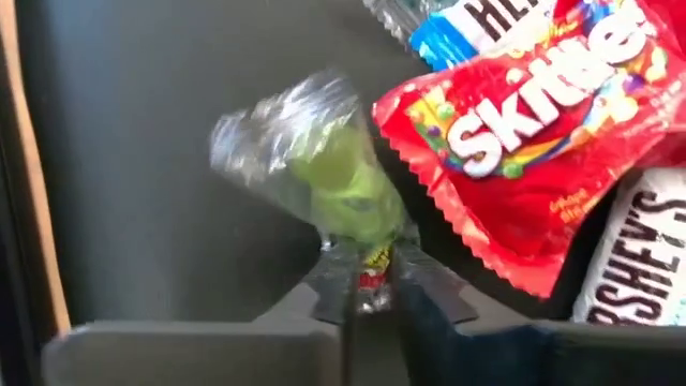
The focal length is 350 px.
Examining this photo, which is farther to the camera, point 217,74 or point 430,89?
point 217,74

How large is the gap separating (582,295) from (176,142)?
0.12m

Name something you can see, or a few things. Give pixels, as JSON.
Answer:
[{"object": "clear-wrapped green candy", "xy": [338, 176]}]

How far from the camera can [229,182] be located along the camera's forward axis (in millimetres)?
101

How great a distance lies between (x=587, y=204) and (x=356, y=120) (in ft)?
0.18

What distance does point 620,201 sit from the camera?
0.09 metres

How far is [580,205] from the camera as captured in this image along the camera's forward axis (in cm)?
7.2

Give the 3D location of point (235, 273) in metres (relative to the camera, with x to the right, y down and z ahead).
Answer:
(-0.033, 0.023, 0.103)

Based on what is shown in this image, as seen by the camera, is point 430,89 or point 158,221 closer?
point 430,89

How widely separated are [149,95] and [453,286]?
0.321ft

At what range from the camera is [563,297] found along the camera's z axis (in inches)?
3.65

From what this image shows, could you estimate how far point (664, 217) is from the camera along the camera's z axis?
84mm

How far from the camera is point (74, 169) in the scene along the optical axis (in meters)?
0.10

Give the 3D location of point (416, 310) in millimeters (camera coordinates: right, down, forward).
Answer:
(16, 26, 78)

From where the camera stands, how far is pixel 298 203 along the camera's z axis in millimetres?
90

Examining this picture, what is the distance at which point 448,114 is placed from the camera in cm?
7.5

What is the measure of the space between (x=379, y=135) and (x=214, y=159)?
0.157 feet
